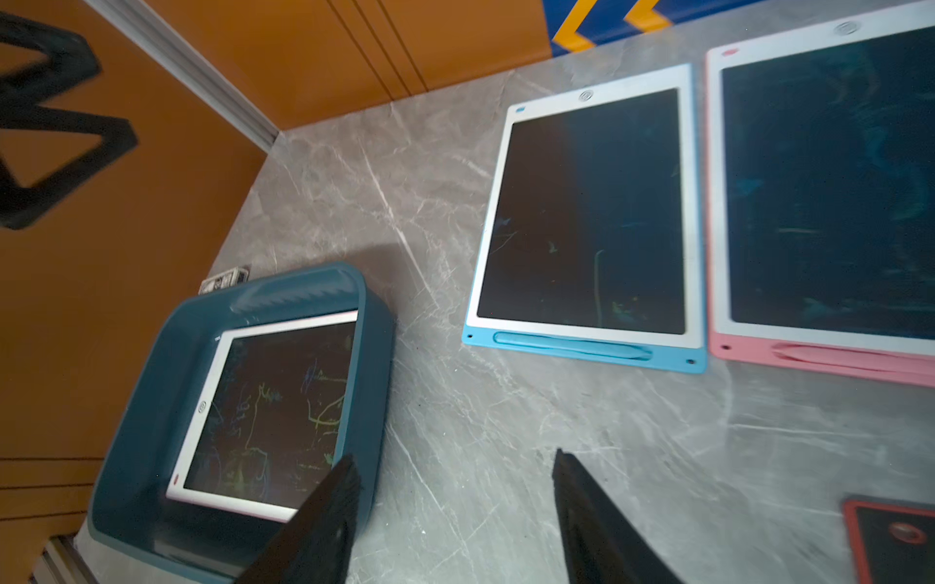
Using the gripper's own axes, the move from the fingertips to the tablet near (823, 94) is 11.3 inches right, 3.9 inches up and 9.2 inches forward.
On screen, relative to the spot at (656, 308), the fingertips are lower.
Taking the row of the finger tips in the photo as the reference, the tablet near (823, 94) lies above it.
